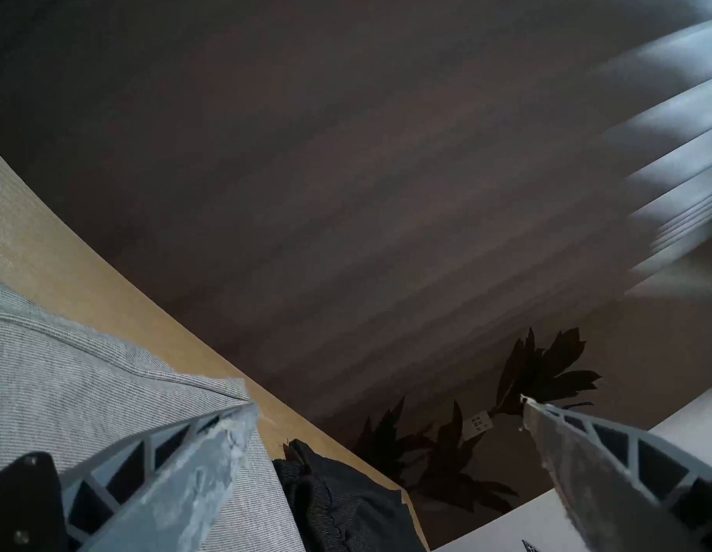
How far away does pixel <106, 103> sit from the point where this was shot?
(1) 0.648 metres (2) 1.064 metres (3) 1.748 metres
1
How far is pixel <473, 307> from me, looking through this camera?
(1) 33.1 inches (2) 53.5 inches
2
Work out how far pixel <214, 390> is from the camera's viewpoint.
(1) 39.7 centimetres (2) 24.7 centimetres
2
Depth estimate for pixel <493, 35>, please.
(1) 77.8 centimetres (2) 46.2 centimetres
1
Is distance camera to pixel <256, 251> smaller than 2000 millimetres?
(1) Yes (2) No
1
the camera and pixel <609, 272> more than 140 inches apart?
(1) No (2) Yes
1
